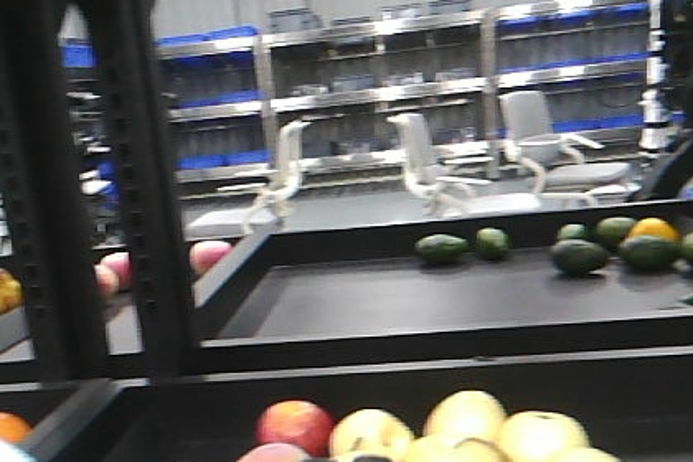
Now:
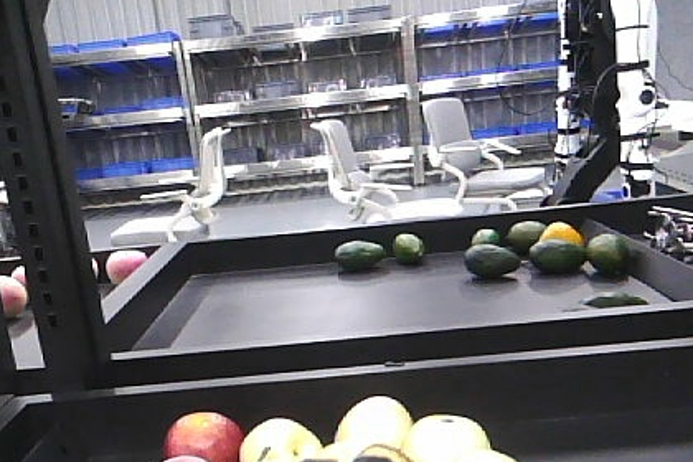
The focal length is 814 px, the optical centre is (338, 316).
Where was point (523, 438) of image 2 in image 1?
[621, 436]
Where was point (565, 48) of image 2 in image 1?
[659, 39]
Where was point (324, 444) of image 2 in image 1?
[416, 436]
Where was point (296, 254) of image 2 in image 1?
[377, 247]
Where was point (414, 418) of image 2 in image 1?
[508, 413]
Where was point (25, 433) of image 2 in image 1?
[121, 415]
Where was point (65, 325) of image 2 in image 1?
[161, 312]
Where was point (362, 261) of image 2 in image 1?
[444, 255]
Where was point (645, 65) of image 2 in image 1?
out of view
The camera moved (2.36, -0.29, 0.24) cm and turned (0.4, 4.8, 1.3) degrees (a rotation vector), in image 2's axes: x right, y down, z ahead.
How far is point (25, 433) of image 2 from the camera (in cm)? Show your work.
Match in image 1: (121, 415)
Lens distortion: small
Corrected for the turn = (121, 415) rotated by (-0.4, -4.8, -1.3) degrees = (48, 429)
Shift in x = 48 - 25 = 23 px
Pixels from centre = 48 - 338 = -290 px
Depth = (focal length * move right - pixels from centre * move ahead) / shift = (814 * 2.36 - (-290) * 0.24) / 23 = (1921.04 - (-69.6)) / 23 = 1990.64 / 23 = 86.5 cm
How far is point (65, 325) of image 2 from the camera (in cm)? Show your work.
Match in image 1: (161, 312)
Lens distortion: small
Corrected for the turn = (161, 312) rotated by (-0.4, -4.8, -1.3) degrees = (88, 323)
Shift in x = 88 - 65 = 23 px
Pixels from centre = 88 - 338 = -250 px
Depth = (focal length * move right - pixels from centre * move ahead) / shift = (814 * 2.36 - (-250) * 0.24) / 23 = (1921.04 - (-60)) / 23 = 1981.04 / 23 = 86.1 cm
